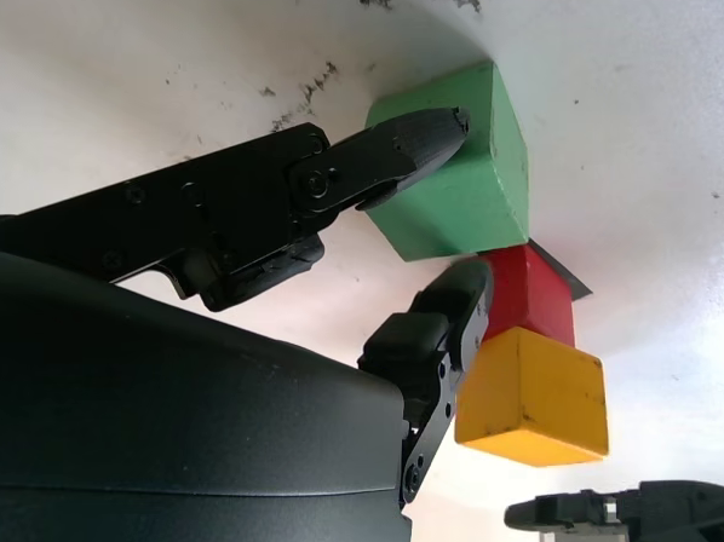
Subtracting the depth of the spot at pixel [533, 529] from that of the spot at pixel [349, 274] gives -3.4 in.
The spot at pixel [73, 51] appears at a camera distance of 7.4 in.
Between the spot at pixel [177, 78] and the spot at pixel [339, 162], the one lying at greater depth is the spot at pixel [177, 78].
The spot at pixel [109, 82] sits 7.9 in from the camera.
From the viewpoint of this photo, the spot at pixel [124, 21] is 6.9 in away.
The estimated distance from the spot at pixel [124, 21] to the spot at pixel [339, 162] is 5.2 in.
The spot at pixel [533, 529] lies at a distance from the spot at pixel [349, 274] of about 10.6 in.
